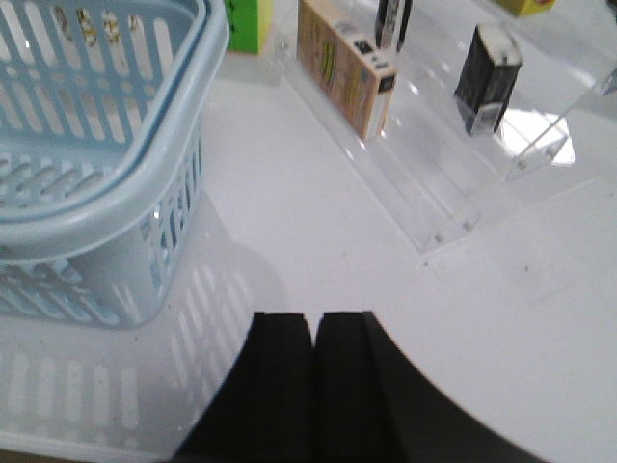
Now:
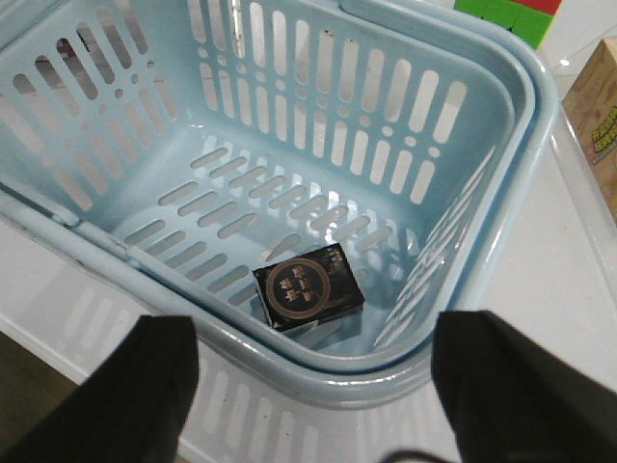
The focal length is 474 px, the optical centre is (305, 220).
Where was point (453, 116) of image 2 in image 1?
[171, 54]
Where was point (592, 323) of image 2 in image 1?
[357, 209]
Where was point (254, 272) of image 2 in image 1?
hidden
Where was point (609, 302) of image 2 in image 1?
[366, 190]
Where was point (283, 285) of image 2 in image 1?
hidden
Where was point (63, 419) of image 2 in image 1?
on the gripper
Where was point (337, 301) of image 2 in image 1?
hidden
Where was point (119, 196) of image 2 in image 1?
out of view
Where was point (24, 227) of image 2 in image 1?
out of view
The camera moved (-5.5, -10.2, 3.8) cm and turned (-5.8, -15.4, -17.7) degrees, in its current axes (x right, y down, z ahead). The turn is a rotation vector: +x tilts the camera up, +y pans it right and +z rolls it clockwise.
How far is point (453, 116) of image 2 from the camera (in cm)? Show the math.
Match in image 1: (171, 54)
Lens distortion: small
Without the rotation = (171, 54) rotated by (5.8, 15.4, 17.7) degrees = (362, -11)
Parallax in y = -11 − 116 = -127 px
Pixels from centre = -11 − 220 = -231 px
Depth = (focal length × move down − pixels from centre × move ahead) ÷ parallax = (474 × (-10.2) − (-231) × 3.8) ÷ (-127) = (-4834.8 − (-877.8)) ÷ (-127) = -3957 ÷ (-127) = 31.2 cm
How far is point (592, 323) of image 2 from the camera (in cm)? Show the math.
Match in image 1: (357, 209)
Lens distortion: small
Without the rotation = (357, 209) rotated by (5.8, 15.4, 17.7) degrees = (501, 197)
Parallax in y = 197 − 323 = -126 px
Pixels from centre = 197 − 220 = -23 px
Depth = (focal length × move down − pixels from centre × move ahead) ÷ parallax = (474 × (-10.2) − (-23) × 3.8) ÷ (-126) = (-4834.8 − (-87.4)) ÷ (-126) = -4747.4 ÷ (-126) = 37.7 cm
